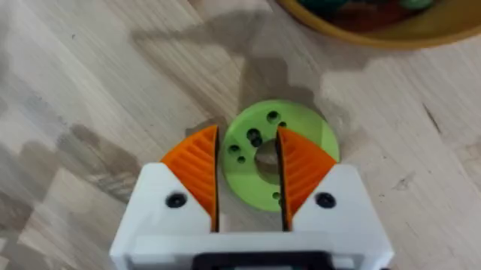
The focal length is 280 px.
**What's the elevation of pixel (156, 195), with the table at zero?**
11.6cm.

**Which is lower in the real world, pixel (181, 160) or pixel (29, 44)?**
Pixel (29, 44).

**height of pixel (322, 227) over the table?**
13.0cm.

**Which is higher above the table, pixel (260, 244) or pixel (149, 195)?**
Pixel (260, 244).

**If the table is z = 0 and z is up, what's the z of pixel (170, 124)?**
0.0cm.

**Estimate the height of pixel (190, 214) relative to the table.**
12.4cm.

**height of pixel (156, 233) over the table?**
13.2cm.

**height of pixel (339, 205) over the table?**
12.1cm.

